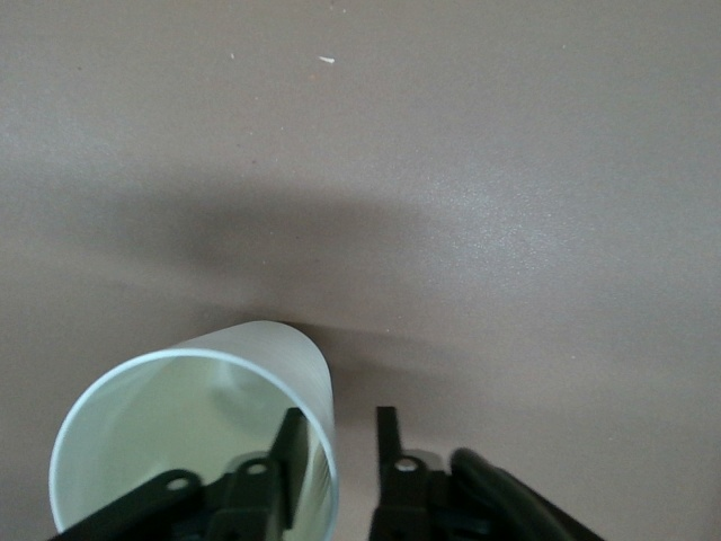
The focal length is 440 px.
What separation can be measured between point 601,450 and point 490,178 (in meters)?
0.13

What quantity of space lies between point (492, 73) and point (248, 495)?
173mm

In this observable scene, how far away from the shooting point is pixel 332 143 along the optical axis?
0.18 m

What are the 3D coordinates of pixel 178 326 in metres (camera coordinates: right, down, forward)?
(-0.081, 0.024, 0.190)

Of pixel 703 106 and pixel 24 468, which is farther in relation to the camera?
pixel 24 468

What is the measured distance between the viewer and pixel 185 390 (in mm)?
177

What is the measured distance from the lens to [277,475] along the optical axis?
0.12 m

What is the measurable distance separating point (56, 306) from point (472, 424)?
0.624 feet

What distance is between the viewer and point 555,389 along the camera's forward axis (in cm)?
18.8

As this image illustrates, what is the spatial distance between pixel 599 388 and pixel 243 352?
15.5 centimetres

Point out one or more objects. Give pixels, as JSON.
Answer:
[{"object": "wall", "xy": [319, 389]}]

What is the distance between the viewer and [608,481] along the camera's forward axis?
0.629ft

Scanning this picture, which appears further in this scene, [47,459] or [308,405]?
[47,459]

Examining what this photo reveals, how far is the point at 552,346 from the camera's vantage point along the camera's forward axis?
187mm

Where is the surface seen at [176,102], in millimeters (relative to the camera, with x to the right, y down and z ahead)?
(-78, -71, 181)

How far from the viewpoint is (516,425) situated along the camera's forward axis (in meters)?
0.19

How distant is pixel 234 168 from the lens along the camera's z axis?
0.600 feet
